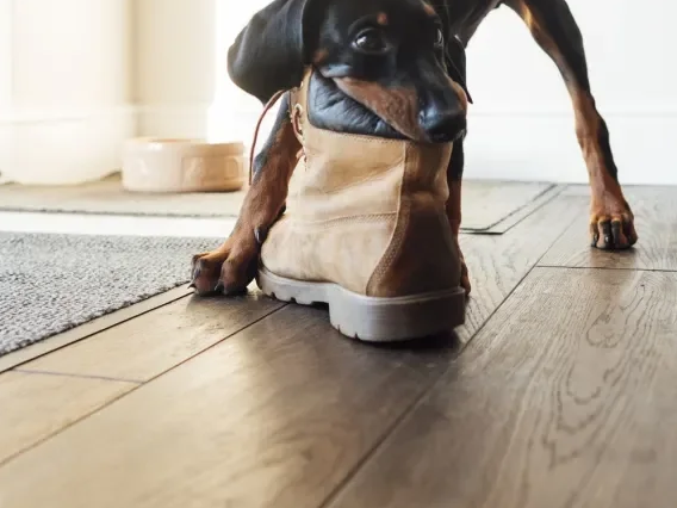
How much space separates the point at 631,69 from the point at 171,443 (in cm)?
226

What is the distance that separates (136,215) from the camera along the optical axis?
2082 mm

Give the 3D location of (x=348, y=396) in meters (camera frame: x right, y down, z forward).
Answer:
(0.01, 0.11, 0.77)

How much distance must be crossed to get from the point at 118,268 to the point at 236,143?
1275mm

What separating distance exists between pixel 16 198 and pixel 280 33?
1503 millimetres

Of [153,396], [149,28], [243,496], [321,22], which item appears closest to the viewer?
[243,496]

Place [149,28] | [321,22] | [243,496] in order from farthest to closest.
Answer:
[149,28]
[321,22]
[243,496]

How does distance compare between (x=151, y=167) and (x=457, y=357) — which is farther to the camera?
(x=151, y=167)

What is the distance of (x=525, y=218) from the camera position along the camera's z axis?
190cm

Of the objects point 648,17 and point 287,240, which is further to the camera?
point 648,17

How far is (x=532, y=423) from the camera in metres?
0.69

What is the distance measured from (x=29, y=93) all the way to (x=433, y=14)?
2.03 m

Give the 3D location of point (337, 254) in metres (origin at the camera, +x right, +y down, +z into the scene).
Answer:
(0.00, 0.00, 0.98)

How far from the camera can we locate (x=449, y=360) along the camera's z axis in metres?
0.87

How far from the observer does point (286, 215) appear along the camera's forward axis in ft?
3.66

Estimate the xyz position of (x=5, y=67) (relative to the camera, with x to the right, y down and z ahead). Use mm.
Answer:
(-890, -505, 2684)

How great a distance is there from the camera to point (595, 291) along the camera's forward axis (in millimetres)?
1165

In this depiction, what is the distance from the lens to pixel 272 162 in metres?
1.16

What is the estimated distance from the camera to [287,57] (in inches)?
39.8

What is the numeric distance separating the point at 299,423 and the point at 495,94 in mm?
2234

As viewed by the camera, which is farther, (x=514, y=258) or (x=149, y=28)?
(x=149, y=28)

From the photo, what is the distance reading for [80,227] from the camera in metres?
1.89

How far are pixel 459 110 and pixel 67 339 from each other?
44cm
